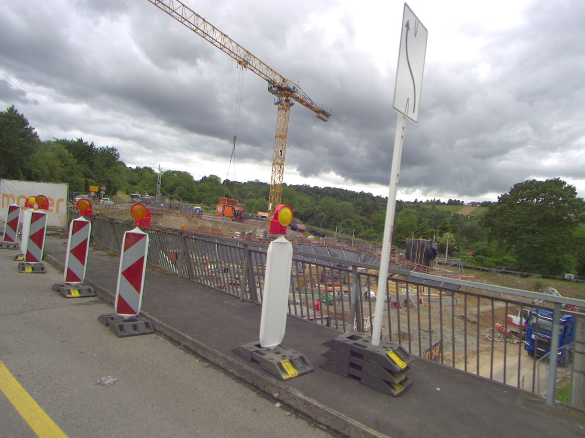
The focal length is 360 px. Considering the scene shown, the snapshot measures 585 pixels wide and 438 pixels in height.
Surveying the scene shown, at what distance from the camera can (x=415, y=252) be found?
61462 millimetres

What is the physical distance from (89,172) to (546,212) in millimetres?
92495

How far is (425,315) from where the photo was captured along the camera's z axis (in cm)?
3523

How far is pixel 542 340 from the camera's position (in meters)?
25.7

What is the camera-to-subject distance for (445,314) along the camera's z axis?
37.0 m

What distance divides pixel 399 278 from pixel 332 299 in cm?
3304

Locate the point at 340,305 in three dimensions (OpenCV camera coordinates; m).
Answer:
(4.89, 8.40, 36.16)

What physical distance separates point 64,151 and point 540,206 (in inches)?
3646

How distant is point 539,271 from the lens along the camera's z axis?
7399 cm

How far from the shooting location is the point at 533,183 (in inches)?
2996

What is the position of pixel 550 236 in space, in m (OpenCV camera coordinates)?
(50.39, 3.29, 69.24)

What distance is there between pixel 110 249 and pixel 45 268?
3.36 meters

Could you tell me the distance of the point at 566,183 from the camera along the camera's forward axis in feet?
238

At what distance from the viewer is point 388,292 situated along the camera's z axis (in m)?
45.9

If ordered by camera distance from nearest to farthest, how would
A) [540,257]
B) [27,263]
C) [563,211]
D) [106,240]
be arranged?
[27,263]
[106,240]
[563,211]
[540,257]

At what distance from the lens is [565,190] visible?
71.4 m

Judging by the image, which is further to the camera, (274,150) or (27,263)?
(274,150)

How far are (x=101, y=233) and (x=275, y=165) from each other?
187 feet

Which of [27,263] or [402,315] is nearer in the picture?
[27,263]

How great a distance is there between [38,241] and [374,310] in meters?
31.6

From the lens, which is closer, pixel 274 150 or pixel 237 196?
pixel 237 196

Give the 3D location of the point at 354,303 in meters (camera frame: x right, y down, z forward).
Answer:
(6.68, 8.68, 38.30)

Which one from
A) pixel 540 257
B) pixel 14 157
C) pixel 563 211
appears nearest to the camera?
pixel 14 157
